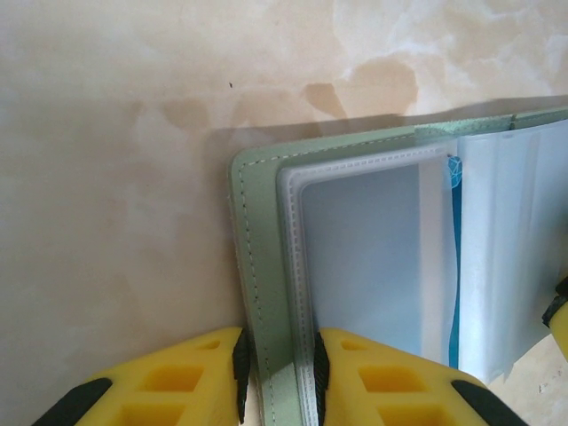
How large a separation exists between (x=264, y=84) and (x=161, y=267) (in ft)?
0.165

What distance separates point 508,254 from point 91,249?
0.448ft

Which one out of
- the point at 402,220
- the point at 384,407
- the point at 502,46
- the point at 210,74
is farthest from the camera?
the point at 502,46

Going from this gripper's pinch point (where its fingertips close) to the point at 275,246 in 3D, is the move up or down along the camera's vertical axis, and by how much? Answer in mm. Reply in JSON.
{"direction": "up", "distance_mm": 27}

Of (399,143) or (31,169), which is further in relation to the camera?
(399,143)

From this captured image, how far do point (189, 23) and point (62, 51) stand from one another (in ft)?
0.086

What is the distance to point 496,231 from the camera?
0.402ft

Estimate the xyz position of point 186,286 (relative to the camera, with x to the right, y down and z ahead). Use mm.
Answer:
(-22, 17, 85)

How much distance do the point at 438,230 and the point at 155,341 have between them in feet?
0.288

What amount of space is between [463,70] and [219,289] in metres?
0.105

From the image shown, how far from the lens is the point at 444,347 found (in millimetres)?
122

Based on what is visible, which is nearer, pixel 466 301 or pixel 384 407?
pixel 384 407

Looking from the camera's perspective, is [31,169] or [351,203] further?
[351,203]

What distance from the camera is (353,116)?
3.87 inches

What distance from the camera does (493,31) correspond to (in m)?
0.118

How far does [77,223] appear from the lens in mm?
72

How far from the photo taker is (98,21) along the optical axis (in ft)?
0.223

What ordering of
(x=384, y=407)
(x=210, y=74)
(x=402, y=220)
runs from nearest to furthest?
(x=384, y=407), (x=210, y=74), (x=402, y=220)

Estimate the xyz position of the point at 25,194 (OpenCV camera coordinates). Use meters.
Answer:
(-0.049, -0.004, 0.067)

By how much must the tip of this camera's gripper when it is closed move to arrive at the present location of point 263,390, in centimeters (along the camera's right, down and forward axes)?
(-0.5, 1.4, 0.1)

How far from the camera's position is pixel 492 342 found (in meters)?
0.133

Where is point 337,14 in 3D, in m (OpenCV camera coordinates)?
(0.016, -0.053, 0.091)

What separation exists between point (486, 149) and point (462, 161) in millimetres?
11

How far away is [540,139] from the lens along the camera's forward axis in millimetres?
125

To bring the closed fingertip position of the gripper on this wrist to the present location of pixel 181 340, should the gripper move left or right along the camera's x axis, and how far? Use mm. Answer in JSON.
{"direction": "left", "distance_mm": 25}

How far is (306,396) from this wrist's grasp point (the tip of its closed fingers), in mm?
20

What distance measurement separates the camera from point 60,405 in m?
0.055
